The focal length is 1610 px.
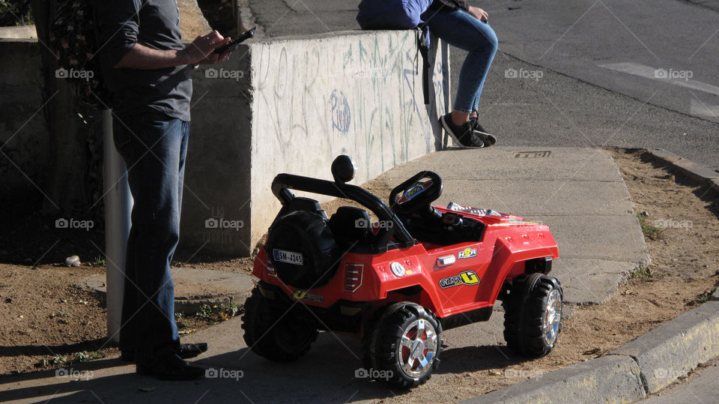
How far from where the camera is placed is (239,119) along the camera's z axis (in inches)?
418

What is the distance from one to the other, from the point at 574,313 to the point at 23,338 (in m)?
3.11

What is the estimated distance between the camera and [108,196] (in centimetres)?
791

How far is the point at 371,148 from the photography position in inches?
573

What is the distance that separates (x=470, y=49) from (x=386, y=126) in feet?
6.77

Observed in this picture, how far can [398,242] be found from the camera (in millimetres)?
7141

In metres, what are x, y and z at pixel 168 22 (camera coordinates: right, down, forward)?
(-0.86, -0.81, 7.26)

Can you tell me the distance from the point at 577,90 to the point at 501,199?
29.8ft

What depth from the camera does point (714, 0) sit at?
114 ft

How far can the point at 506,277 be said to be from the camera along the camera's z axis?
815 centimetres

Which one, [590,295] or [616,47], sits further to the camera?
[616,47]

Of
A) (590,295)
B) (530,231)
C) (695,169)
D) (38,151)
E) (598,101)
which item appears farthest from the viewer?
(598,101)

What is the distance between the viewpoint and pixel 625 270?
10609mm

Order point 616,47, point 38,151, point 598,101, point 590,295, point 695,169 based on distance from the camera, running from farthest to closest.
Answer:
point 616,47 > point 598,101 > point 695,169 > point 38,151 > point 590,295

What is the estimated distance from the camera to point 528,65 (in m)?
24.8

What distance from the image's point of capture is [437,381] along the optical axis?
7.35 metres

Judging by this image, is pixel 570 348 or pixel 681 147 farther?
pixel 681 147

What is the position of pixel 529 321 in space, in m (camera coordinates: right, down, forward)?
(0.82, 0.57, 7.71)

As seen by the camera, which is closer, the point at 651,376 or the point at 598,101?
the point at 651,376

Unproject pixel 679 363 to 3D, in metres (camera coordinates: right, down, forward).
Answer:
(1.66, 0.84, 8.32)

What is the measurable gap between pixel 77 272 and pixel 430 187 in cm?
384

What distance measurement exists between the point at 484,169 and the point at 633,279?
4.92 m

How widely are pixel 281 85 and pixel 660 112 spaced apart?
33.3 feet
